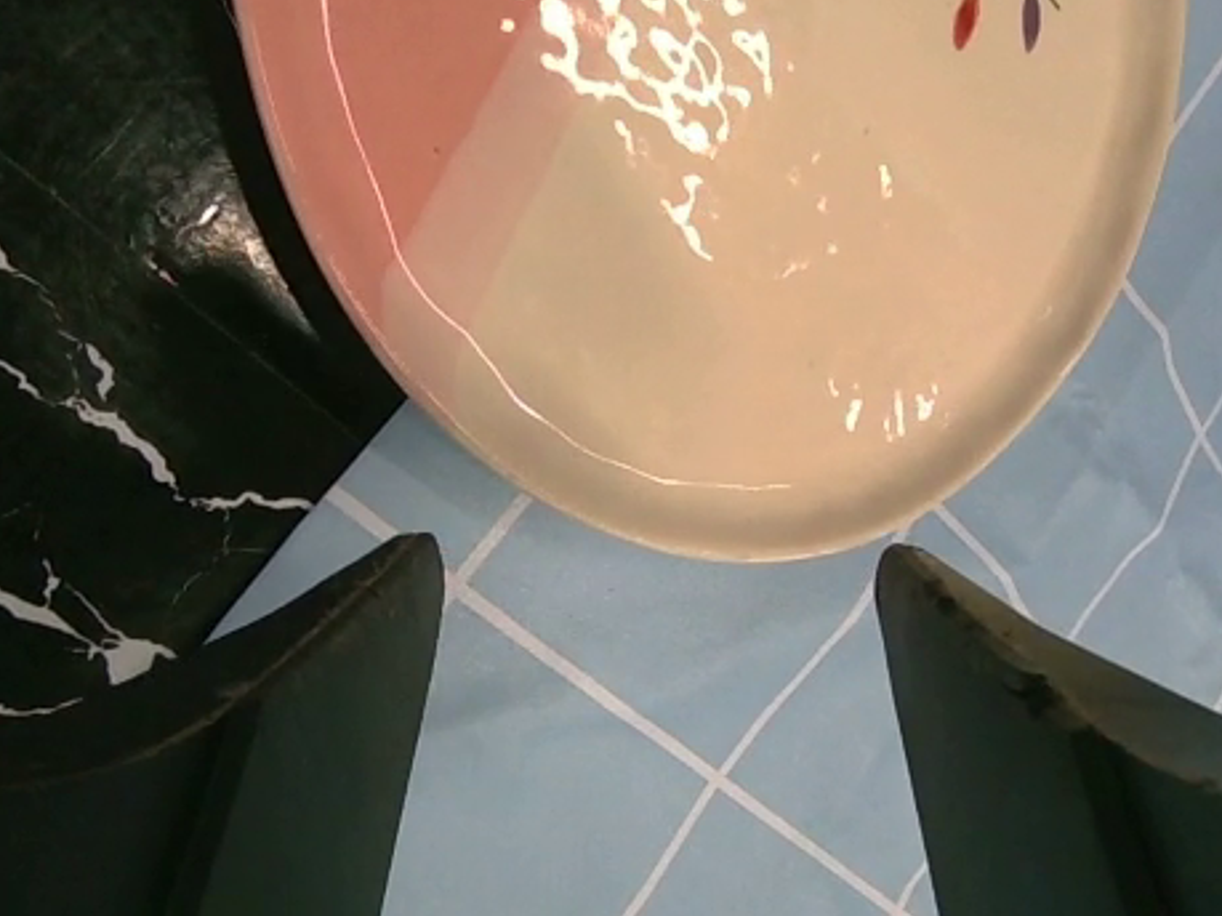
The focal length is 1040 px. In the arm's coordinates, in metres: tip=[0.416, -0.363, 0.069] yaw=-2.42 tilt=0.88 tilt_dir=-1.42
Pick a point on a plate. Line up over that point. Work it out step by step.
Plate: at (717, 126)
Spot straight below the gripper: (555, 522)
Offset right in the image ≈ 0.035 m
Offset up in the image ≈ 0.068 m
Image right, in the arm's axes = (cos(yaw), sin(yaw)) = (cos(-2.42), sin(-2.42)) = (-0.751, -0.661)
Image up, in the arm's axes = (-sin(yaw), cos(yaw)) = (0.661, -0.751)
Move = offset right × image right + offset up × image up = 0.035 × (-0.751, -0.661) + 0.068 × (0.661, -0.751) = (0.019, -0.074) m
Target = tip + move = (0.416, -0.363) + (0.019, -0.074) = (0.435, -0.437) m
Length of the move = √(0.019² + (-0.074)²) = 0.076 m
Lined up already (within 0.02 m)? 0.076 ≥ 0.02, so no
